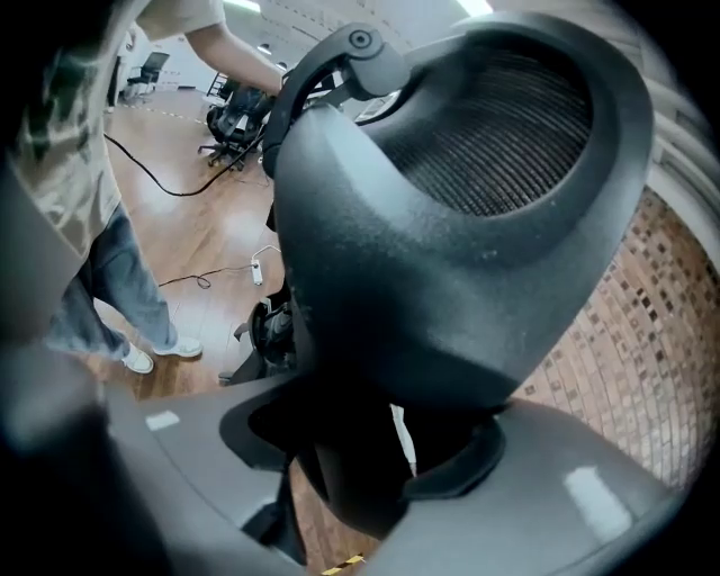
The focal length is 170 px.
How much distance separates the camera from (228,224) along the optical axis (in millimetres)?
1208

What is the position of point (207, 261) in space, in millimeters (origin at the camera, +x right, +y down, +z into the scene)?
(-1094, -186, 944)

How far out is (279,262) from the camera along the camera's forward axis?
1.37 meters

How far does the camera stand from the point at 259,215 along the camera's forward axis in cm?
149.9

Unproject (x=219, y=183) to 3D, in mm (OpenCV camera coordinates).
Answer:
(-1534, -1118, 1330)

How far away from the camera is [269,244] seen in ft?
4.59

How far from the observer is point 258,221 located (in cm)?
145.0

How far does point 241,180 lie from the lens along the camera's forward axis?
157.1 cm

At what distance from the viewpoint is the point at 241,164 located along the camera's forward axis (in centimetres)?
161.5

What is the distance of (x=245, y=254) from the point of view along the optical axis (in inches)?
46.82

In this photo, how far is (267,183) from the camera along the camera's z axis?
6.077 ft
